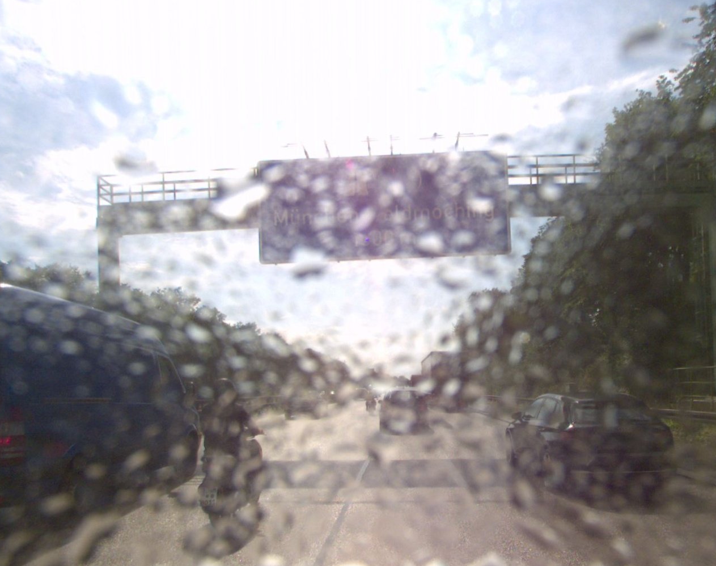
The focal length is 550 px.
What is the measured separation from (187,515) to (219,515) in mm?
303

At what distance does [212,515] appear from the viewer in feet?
16.5

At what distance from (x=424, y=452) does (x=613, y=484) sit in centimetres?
550

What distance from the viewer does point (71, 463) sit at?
6.36 metres

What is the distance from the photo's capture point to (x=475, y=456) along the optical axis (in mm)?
11148

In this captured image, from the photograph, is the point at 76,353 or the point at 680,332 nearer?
the point at 76,353

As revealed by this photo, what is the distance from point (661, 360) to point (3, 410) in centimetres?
2853

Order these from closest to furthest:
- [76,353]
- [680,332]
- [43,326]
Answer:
[43,326] → [76,353] → [680,332]

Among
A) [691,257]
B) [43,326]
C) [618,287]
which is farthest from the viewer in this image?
[691,257]

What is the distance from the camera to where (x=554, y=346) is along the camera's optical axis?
48302 millimetres

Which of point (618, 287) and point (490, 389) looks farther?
point (490, 389)

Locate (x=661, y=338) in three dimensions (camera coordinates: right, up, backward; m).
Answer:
(14.59, -2.61, -25.32)

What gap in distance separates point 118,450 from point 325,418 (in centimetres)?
2178

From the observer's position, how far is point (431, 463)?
10.6 m

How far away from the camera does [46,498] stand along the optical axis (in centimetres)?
567

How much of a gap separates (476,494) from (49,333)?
222 inches

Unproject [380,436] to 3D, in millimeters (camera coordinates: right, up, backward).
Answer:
(722, -4763, -16711)

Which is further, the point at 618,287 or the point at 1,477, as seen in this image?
the point at 618,287

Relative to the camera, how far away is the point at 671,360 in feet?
81.6

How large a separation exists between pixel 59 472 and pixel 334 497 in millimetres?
3347

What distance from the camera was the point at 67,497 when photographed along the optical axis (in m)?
6.06

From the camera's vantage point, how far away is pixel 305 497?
7.40m

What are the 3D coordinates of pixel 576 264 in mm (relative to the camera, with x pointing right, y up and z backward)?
(13060, 1038, -32586)
